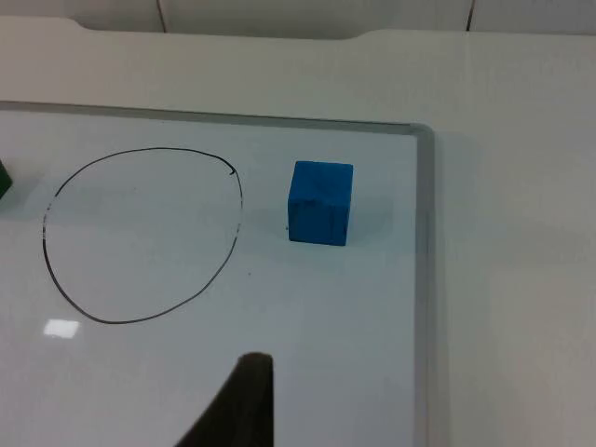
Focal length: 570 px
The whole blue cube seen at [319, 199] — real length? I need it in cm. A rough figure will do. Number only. 7
